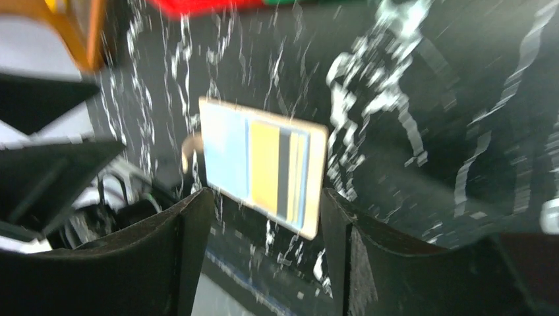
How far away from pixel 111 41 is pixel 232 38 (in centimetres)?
27.0

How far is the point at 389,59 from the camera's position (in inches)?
6.94

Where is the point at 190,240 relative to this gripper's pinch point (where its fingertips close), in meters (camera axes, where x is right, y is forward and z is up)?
(-0.025, -0.043, -0.012)

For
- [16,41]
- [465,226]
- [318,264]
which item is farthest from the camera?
[16,41]

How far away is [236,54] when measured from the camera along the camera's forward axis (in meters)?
0.261

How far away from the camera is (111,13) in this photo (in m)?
0.396

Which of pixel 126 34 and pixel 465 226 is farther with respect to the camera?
pixel 126 34

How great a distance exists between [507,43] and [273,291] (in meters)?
0.315

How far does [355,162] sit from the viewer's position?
0.214 meters

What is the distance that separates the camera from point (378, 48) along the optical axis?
0.179m

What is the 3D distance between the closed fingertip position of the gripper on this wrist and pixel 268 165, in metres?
0.117

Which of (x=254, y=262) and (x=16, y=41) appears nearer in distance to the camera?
(x=254, y=262)

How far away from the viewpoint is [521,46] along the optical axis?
136 mm

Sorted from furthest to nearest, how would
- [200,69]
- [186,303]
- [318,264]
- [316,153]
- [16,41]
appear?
[16,41]
[200,69]
[318,264]
[316,153]
[186,303]

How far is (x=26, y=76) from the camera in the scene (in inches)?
9.00

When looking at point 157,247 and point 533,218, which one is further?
point 533,218

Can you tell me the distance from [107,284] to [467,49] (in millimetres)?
182

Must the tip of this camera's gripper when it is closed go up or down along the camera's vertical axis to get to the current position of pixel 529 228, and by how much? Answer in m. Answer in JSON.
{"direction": "down", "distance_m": 0.019}

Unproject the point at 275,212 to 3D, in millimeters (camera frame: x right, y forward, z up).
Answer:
(-5, 283, -51)

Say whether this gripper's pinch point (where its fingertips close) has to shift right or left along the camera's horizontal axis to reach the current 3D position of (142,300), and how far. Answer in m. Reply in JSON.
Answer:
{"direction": "left", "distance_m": 0.026}

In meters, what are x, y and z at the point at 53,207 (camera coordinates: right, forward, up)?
(-0.157, 0.195, -0.032)

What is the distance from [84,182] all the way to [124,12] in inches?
10.88

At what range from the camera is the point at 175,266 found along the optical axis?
9.0 centimetres

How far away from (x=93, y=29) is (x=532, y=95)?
483mm

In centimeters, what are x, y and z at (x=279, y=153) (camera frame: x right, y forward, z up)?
(0.0, 25.0, 0.6)

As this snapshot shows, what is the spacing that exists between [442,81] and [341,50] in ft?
0.224

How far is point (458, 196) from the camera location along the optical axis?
173mm
